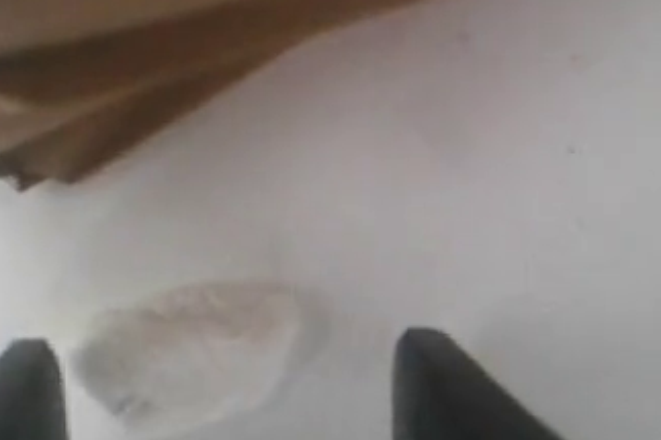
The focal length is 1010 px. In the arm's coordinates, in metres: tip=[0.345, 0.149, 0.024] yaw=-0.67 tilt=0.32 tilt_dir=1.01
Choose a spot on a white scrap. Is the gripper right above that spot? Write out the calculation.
White scrap: at (183, 357)
Where the gripper would land: (206, 373)
Error right in the image ~ -0.003 m
Error up in the image ~ 0.002 m
Image right, in the arm's axes = (cos(yaw), sin(yaw)) = (cos(-0.67), sin(-0.67)) = (0.784, -0.621)
Image up, in the arm's axes = (-sin(yaw), cos(yaw)) = (0.621, 0.784)
Move = error right * image right + error up * image up = -0.003 * (0.784, -0.621) + 0.002 * (0.621, 0.784) = (-0.001, 0.003) m
Goal = tip + move = (0.345, 0.149) + (-0.001, 0.003) = (0.344, 0.152) m
Length of the move = sqrt((-0.001)**2 + 0.003**2) = 0.003 m
Lined up (within 0.02 m)? 0.003 < 0.02, so yes
